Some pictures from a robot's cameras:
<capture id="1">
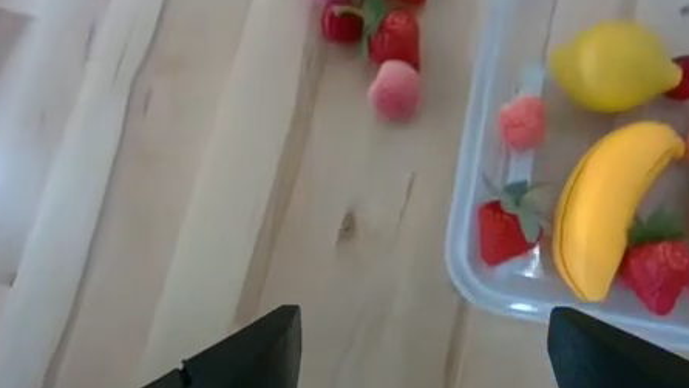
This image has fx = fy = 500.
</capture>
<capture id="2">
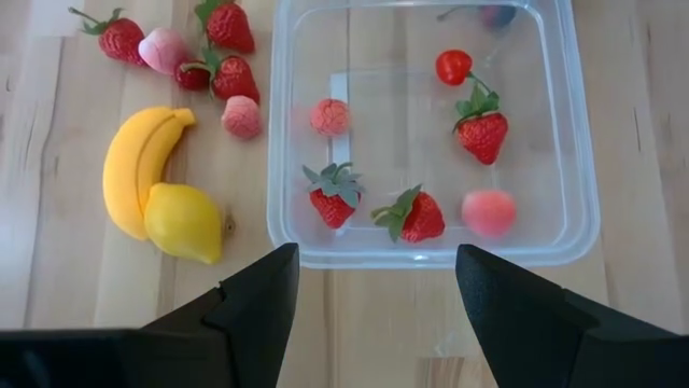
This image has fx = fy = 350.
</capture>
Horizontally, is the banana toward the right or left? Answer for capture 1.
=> Right
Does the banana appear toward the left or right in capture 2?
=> Left
